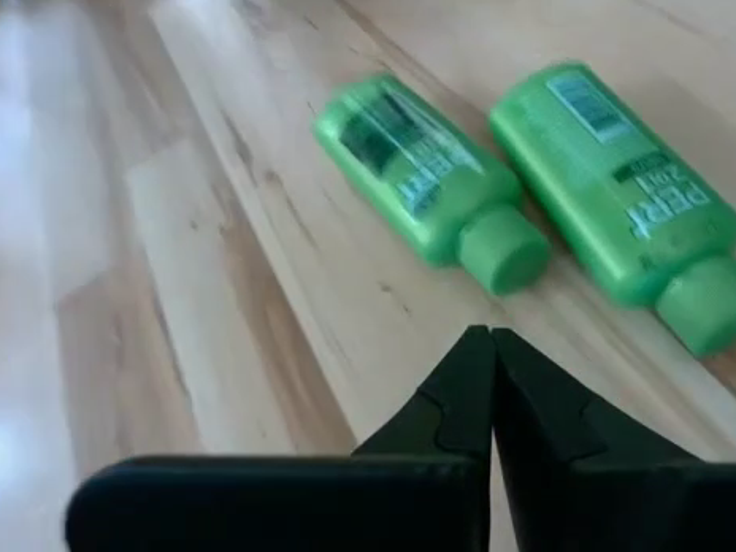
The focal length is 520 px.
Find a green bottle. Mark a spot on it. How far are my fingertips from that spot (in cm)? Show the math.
Where the fingertips would meet: pixel (490, 361), depth ≈ 11.0 cm
Green bottle: pixel (649, 226), depth ≈ 12.5 cm
Forward = object depth − fingertip depth = 12.5 − 11.0 = 1.5 cm
Right of the fingertips ≈ 4.0 cm
Down from the fingertips ≈ -3.0 cm
Straight-line distance = √(forward² + right² + down²) = √(1.5² + 4.0² + (-3.0)²) = 5.2 cm
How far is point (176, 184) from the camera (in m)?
0.23
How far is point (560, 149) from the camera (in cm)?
14.5
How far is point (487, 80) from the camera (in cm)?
20.4
